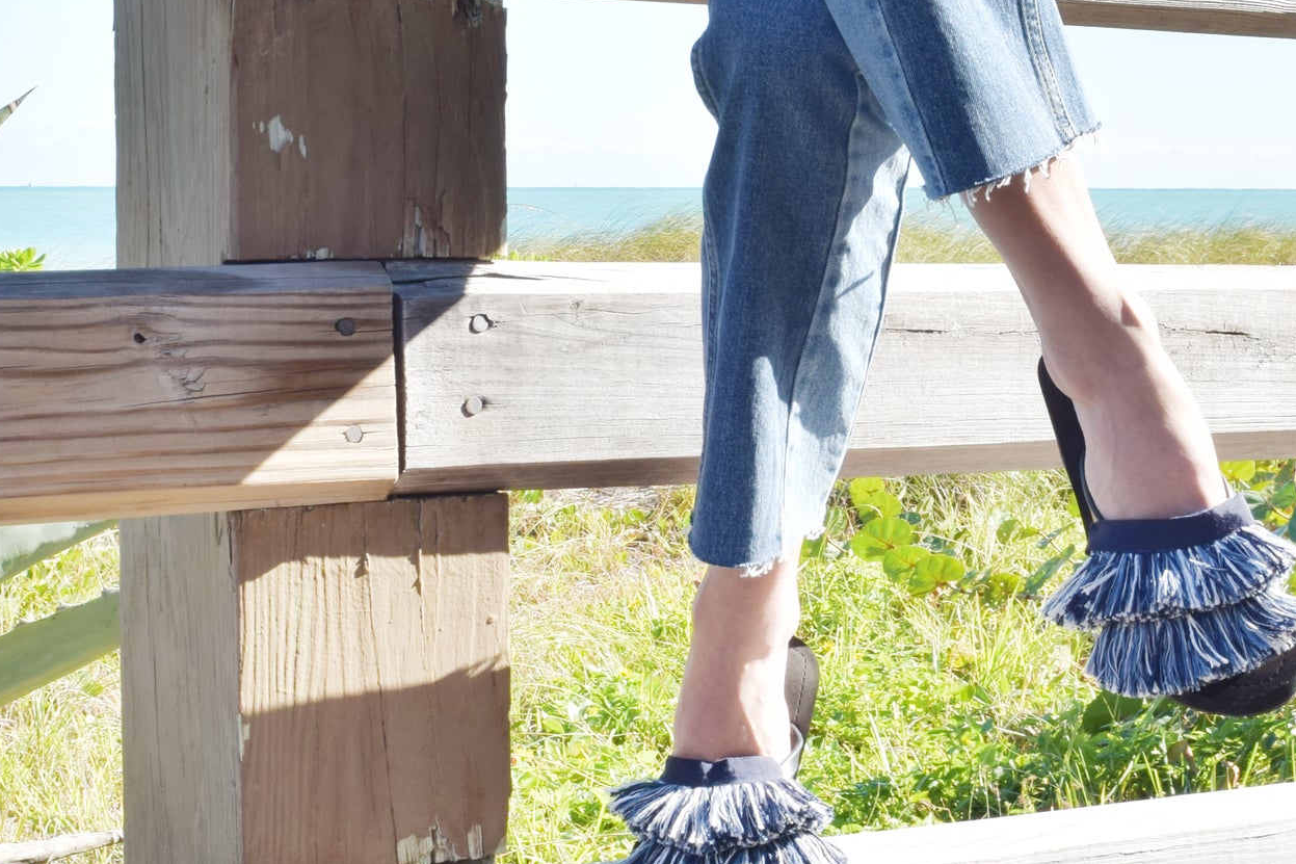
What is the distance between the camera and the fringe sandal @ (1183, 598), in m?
1.244 m.

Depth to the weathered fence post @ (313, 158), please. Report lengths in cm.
136.8 cm.

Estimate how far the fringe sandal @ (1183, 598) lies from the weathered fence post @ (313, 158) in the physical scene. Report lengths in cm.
53.1 cm.

